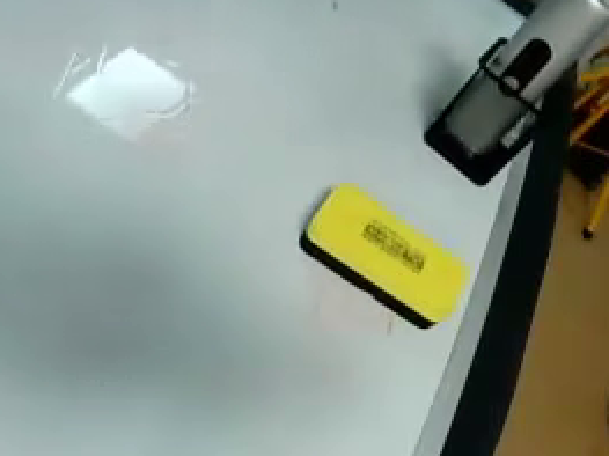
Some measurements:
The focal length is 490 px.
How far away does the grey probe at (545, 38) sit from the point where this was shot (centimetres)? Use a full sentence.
The grey probe at (545, 38) lies at roughly 31.9 cm from the camera.
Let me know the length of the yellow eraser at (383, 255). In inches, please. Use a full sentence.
The span of the yellow eraser at (383, 255) along its longest direction is 4.5 in.
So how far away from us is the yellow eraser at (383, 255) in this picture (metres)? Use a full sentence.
Measured from the camera, the yellow eraser at (383, 255) is 0.316 m away.
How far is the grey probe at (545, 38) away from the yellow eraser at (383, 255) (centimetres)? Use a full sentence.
The vector from the grey probe at (545, 38) to the yellow eraser at (383, 255) has a length of 20.4 cm.
